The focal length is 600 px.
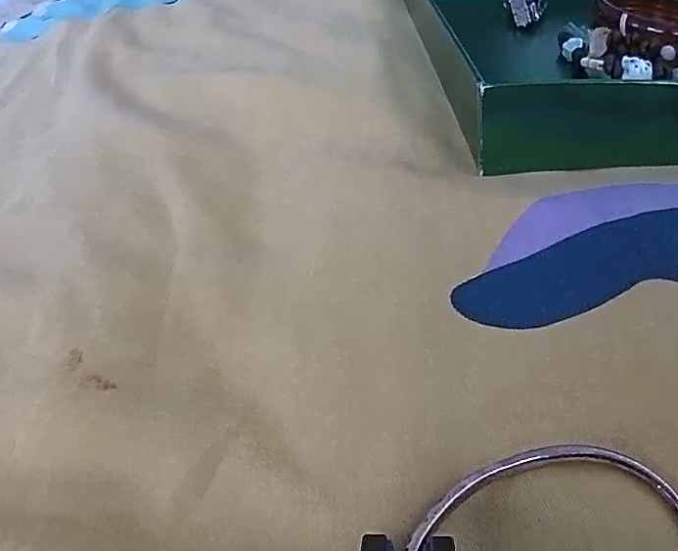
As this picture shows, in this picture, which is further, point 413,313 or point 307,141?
point 307,141

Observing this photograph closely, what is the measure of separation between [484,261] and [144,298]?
4.10 inches

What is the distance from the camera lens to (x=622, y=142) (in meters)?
0.19

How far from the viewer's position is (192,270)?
0.19 m

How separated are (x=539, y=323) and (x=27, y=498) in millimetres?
142

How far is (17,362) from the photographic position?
16.8cm

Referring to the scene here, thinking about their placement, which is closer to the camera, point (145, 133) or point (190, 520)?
point (190, 520)

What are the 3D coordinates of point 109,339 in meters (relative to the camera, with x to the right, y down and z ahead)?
(-0.069, 0.017, 0.171)

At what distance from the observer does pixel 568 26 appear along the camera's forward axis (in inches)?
10.90

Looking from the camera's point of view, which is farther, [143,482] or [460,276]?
[460,276]

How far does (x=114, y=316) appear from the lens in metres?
0.18

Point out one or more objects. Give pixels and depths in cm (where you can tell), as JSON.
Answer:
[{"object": "thin round metal bangle", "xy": [598, 480]}, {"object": "bedspread", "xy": [1, 413], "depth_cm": 15.4}]

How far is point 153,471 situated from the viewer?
137 millimetres

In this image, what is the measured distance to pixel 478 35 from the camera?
29.6cm

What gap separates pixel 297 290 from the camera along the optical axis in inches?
7.00

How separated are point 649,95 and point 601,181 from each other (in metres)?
0.04

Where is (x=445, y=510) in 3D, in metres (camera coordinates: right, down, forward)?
(0.022, 0.049, 0.119)

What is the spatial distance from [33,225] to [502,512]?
208 mm
